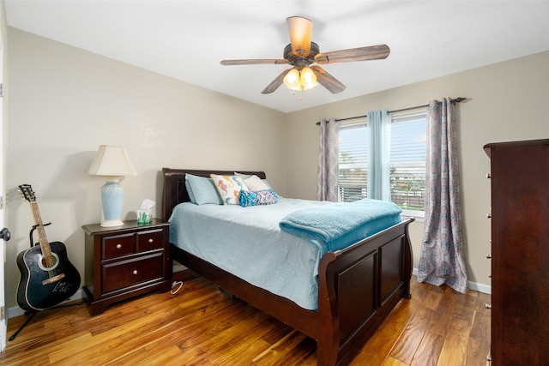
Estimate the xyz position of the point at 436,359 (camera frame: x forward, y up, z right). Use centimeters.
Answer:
(157, -115, 105)

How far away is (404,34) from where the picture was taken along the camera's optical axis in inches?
81.5

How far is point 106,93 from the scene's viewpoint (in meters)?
2.49

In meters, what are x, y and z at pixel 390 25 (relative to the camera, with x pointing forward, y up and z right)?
(1.95, 1.27, 0.94)

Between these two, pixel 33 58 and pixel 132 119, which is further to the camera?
pixel 132 119

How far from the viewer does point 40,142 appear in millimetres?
2129

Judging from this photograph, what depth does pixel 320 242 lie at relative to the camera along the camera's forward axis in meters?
1.38

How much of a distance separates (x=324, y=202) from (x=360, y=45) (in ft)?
5.69

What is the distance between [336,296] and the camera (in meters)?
1.39

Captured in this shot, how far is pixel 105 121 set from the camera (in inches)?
97.8

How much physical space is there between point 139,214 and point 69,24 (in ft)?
5.65

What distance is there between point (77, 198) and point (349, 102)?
358 centimetres

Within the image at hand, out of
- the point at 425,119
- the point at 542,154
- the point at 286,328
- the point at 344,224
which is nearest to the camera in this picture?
the point at 542,154

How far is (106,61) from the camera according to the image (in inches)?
98.3

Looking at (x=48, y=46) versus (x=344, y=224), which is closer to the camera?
(x=344, y=224)

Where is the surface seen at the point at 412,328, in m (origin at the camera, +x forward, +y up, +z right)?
(1.89, -1.14, 1.08)

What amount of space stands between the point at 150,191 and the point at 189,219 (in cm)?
71

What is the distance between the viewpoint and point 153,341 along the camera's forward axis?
1.71 metres

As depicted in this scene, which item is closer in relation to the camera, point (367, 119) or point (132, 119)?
point (132, 119)

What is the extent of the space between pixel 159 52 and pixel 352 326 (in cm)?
290

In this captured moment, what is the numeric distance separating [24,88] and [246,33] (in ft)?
6.44

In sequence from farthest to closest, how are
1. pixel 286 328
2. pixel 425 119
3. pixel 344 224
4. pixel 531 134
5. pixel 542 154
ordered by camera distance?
pixel 425 119
pixel 531 134
pixel 286 328
pixel 344 224
pixel 542 154

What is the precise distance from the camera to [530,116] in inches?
92.3
